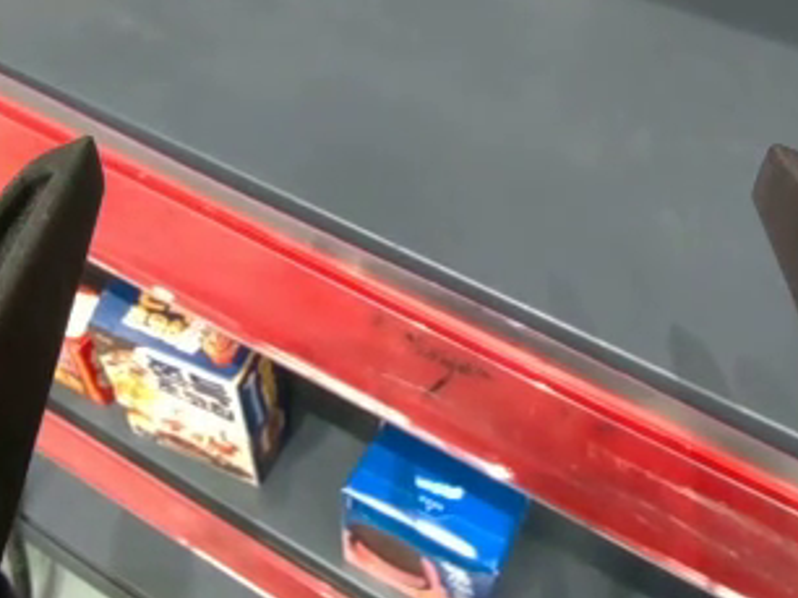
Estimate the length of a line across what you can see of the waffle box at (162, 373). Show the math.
True size ≈ 14.2 cm
Endpoints: (94, 338), (284, 437)
Apparent size = √((284 - 94)² + (437 - 338)²) = 214 px
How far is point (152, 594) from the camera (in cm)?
90.8
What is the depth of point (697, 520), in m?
0.251
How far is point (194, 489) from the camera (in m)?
0.583
